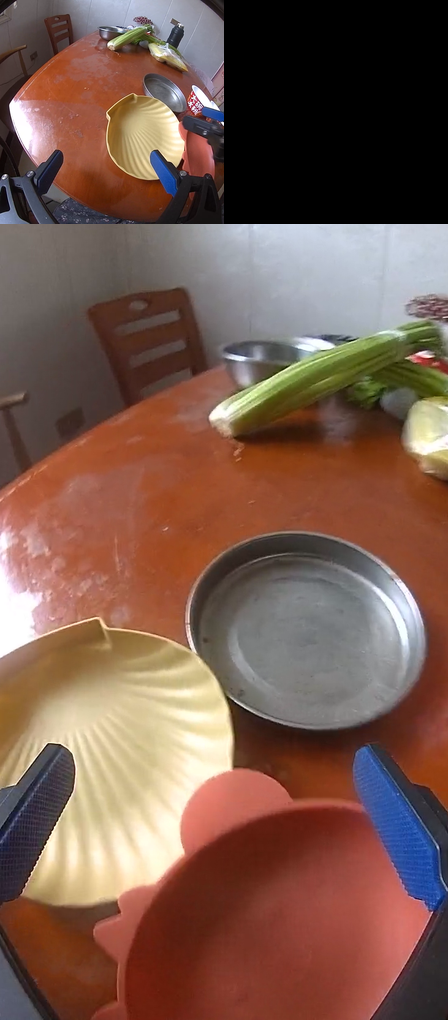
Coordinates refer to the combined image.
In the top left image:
Point [165, 168] vs point [173, 122], which is nearer the lens?
=> Pretty sure it's point [165, 168].
Point [111, 49] vs the yellow shell plate at [143, 136], which is nearer the lens?
=> Pretty sure it's the yellow shell plate at [143, 136].
Point [72, 166] vs point [72, 131], which is nearer the lens?
=> Pretty sure it's point [72, 166].
